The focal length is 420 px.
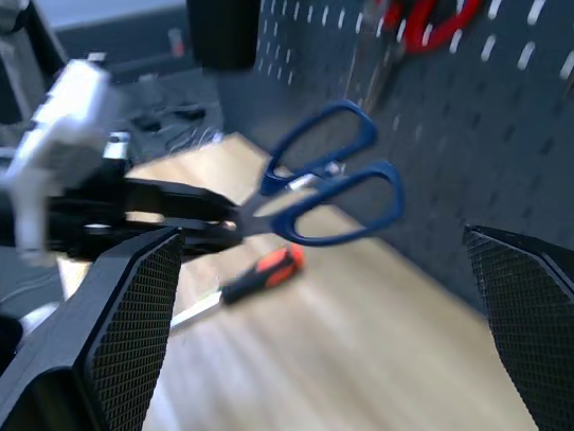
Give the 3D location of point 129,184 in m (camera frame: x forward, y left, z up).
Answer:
(0.238, 0.091, 0.018)

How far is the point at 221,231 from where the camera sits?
0.274 metres

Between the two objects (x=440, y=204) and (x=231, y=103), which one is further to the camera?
(x=231, y=103)

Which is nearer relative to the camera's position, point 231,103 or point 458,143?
point 458,143

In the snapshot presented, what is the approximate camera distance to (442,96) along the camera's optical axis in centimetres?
27.8

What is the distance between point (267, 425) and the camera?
286 mm

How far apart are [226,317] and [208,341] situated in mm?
28

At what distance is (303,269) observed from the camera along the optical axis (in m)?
0.403

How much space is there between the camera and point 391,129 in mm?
338

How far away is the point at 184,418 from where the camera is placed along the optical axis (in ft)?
0.974

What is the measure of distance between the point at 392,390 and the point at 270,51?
1.196 feet

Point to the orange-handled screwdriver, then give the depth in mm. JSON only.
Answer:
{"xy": [255, 279], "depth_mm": 387}

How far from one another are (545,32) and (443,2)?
0.066m

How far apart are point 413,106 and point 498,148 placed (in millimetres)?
72

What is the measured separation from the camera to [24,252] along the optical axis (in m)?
0.216

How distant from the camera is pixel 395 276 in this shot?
1.259 ft

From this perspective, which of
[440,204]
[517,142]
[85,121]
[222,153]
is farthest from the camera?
[222,153]

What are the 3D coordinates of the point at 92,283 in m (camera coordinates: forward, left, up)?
(0.072, 0.034, -0.012)
